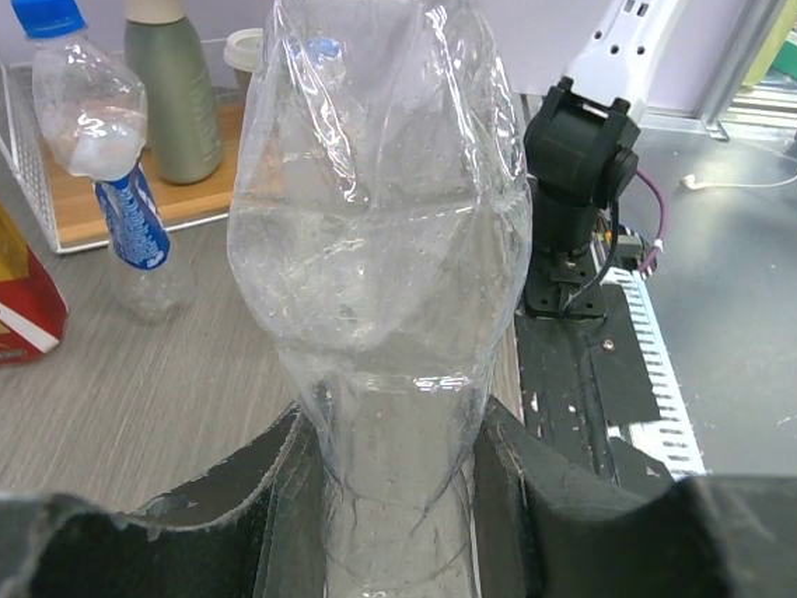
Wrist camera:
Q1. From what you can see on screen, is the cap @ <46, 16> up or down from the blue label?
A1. up

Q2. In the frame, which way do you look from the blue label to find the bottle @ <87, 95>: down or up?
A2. up

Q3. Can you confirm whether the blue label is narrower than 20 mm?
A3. no

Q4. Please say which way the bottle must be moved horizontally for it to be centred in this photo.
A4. right

